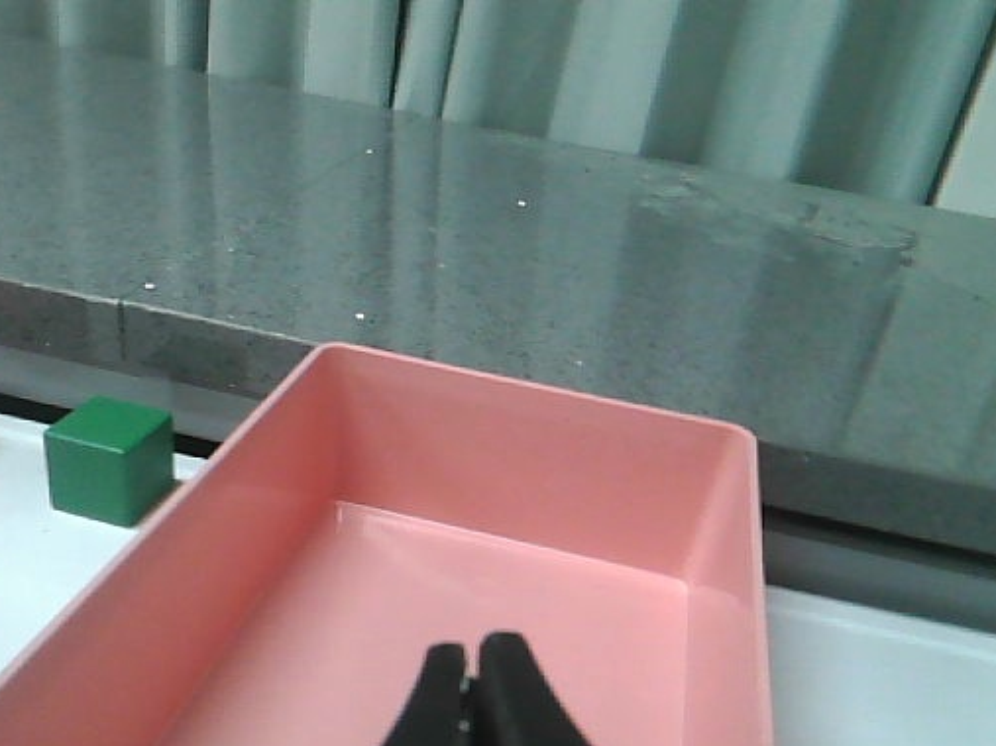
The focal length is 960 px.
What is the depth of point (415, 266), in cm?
66.1
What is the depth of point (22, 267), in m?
0.573
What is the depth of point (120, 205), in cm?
68.1
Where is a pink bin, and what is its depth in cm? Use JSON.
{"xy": [399, 505], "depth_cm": 55.3}
